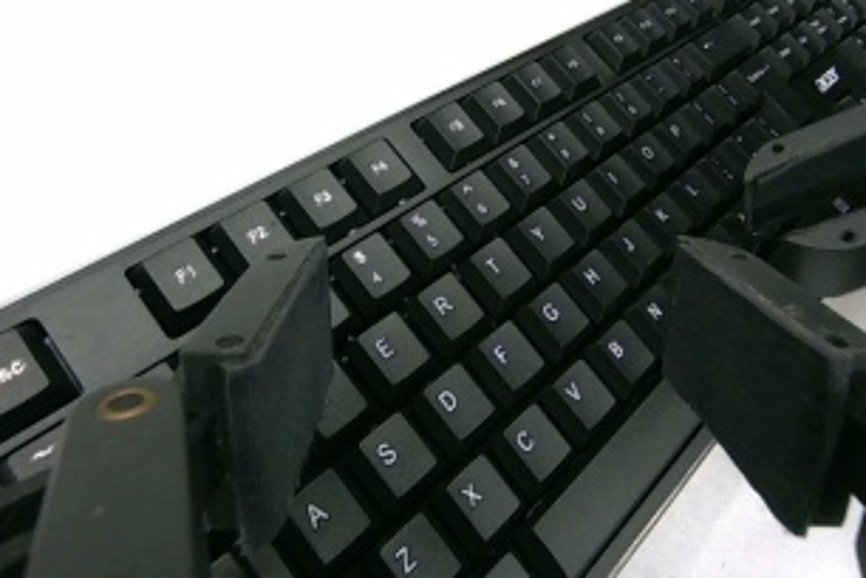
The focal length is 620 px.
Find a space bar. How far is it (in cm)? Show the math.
Location: (575, 528)
Opposite edges: (587, 465), (633, 506)
Size in the image = sqrt((633 - 587)**2 + (506 - 465)**2) = 62 px
Actual size ~ 1.5 cm
Distance from the camera = focal length * actual size / size in the image = 620 * 1.5 / 62 = 15.0 cm
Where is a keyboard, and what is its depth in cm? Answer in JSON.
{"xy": [502, 208], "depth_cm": 17.2}
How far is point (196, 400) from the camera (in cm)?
7.2
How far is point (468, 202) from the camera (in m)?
0.169
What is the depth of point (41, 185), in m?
0.157
